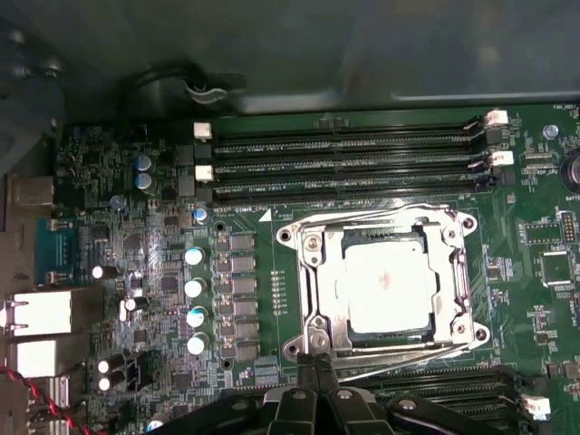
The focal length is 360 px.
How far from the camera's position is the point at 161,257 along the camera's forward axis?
0.575ft

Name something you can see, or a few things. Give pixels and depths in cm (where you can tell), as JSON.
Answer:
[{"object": "thin silver cover", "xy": [458, 300], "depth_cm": 17.4}, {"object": "chip", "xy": [389, 286], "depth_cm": 17.1}, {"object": "green circuit board", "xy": [110, 181], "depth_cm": 17.8}, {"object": "thin wire lever", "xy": [392, 367]}]

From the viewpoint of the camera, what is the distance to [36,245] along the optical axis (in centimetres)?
16.2

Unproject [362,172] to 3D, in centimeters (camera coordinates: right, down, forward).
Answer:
(3.7, -2.5, 18.2)

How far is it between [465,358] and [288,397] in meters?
0.112

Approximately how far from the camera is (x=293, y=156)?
182 mm

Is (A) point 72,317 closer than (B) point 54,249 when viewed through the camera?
Yes

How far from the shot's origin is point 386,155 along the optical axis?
7.22 inches

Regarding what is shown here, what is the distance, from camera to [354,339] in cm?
17.2

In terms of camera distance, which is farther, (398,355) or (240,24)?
(398,355)

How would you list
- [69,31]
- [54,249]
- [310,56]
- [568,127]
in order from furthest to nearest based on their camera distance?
[568,127]
[54,249]
[310,56]
[69,31]

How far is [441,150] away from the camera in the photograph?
0.184m

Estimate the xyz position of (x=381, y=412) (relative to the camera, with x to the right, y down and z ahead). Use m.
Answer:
(0.026, 0.055, 0.103)

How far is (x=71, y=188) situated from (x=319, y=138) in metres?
0.122

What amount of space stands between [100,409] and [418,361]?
0.501 ft

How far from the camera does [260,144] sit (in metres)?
0.181

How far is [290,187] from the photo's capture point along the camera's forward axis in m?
0.181

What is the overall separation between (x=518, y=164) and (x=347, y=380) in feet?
0.470
